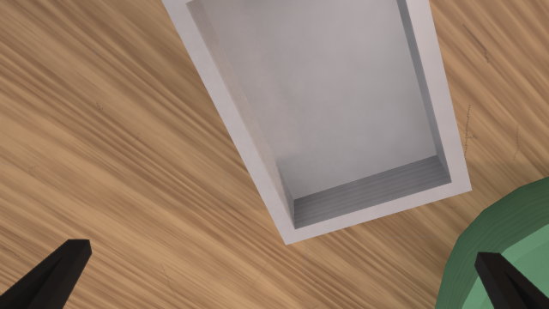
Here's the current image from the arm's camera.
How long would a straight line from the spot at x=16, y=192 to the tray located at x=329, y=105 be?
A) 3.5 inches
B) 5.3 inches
B)
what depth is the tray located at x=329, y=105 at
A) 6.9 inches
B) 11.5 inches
A)
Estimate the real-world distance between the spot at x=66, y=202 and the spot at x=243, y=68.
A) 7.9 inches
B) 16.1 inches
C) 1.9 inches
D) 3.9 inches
D)
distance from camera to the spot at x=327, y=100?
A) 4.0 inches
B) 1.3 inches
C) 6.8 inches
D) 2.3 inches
C)
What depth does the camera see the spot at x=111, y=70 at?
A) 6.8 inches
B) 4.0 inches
A)
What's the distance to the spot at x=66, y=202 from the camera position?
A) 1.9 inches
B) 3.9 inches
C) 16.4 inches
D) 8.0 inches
D)
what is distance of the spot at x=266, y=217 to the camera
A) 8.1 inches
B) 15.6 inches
A)
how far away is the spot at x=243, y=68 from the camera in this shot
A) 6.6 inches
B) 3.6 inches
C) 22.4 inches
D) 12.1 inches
A)
